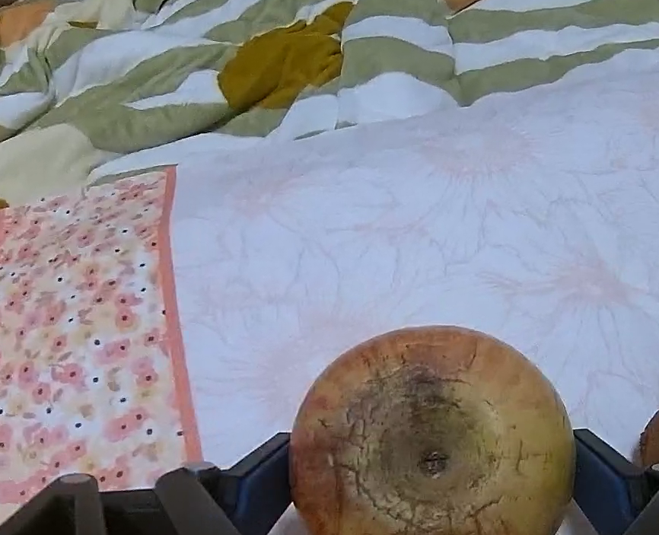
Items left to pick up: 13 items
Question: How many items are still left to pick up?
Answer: 13 items

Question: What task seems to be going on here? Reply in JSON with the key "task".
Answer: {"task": "gripping a round fruit over a bed"}

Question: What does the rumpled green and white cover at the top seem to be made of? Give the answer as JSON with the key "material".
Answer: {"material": "fabric"}

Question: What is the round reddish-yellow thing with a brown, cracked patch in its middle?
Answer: It looks like a piece of fruit, probably an apple.

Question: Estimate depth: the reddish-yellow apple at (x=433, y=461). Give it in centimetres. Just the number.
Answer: 11.9

